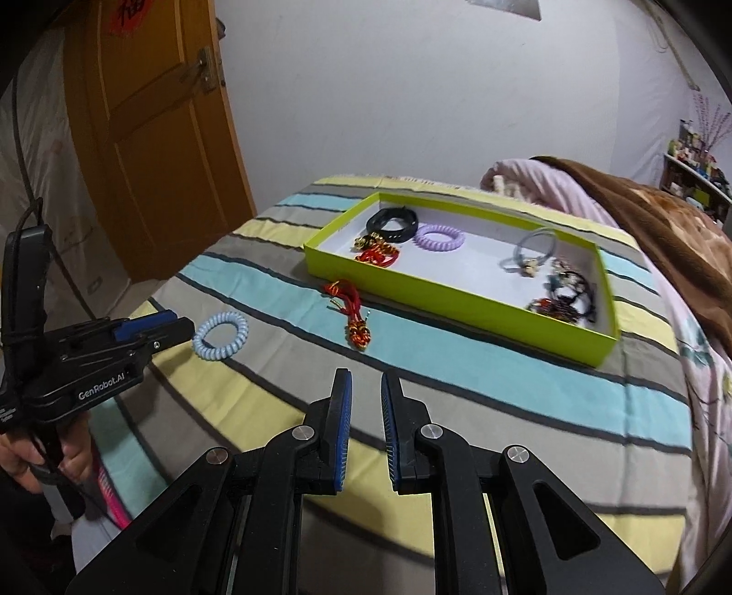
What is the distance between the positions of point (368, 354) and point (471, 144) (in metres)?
1.309

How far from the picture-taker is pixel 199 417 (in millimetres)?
167

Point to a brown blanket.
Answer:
(641, 215)

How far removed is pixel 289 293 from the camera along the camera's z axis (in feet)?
0.842

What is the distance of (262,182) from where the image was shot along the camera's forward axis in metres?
1.243

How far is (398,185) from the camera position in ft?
1.436

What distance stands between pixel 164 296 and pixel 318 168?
112.8 centimetres

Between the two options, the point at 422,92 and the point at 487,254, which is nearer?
the point at 487,254

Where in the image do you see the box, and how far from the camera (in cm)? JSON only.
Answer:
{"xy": [458, 311], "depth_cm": 20.2}

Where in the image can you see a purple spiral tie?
(440,238)

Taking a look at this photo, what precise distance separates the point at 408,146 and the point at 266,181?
0.709 meters

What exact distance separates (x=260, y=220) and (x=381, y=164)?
3.266ft

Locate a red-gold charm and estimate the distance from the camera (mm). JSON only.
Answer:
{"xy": [378, 252], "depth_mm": 274}

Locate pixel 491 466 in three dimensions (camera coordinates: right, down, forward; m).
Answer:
(0.037, 0.045, 0.065)

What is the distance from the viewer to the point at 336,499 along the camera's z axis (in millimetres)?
127

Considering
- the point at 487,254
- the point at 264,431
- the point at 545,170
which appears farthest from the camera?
the point at 545,170

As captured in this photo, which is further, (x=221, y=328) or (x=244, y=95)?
(x=244, y=95)

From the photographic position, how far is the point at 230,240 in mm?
354

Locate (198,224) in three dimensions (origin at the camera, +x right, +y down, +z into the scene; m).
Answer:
(-0.721, -0.362, 1.046)

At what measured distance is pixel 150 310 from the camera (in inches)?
10.38

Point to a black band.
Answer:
(394, 220)

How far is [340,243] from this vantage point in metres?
0.303
